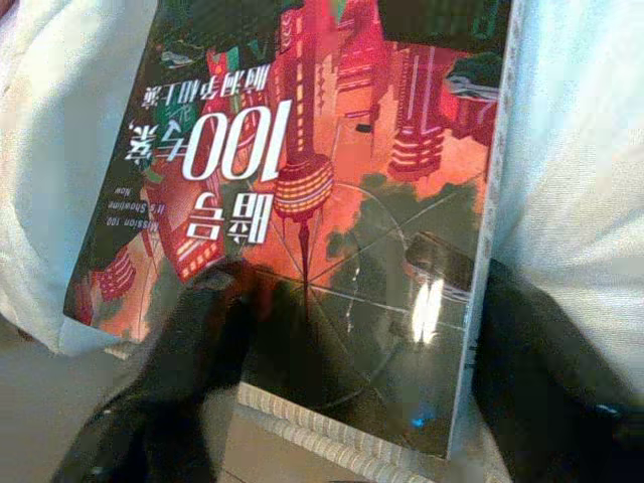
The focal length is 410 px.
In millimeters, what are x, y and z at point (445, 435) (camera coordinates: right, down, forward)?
(23, 37, 76)

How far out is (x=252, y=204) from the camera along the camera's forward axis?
0.378ft

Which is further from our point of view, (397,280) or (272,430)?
(272,430)

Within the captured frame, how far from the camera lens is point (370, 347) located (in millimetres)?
87

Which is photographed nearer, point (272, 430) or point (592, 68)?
point (592, 68)

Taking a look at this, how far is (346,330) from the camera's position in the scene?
9.1cm

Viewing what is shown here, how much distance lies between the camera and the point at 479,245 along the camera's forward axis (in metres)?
0.08

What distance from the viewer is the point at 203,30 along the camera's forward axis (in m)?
0.14

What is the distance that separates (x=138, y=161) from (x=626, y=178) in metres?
0.14

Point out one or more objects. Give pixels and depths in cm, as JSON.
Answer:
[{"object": "cover", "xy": [303, 152], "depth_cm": 10.8}]

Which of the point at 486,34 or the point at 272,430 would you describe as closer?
the point at 486,34

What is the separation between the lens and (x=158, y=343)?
2.63 inches

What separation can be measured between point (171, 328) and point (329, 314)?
1.44 inches

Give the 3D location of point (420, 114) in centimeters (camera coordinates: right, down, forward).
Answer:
(2.1, -2.6, 8.6)

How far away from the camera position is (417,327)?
8.1 centimetres

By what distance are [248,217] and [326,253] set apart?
2.9 centimetres

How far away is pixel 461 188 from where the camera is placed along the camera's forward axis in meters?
0.08

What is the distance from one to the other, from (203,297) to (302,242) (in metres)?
0.03
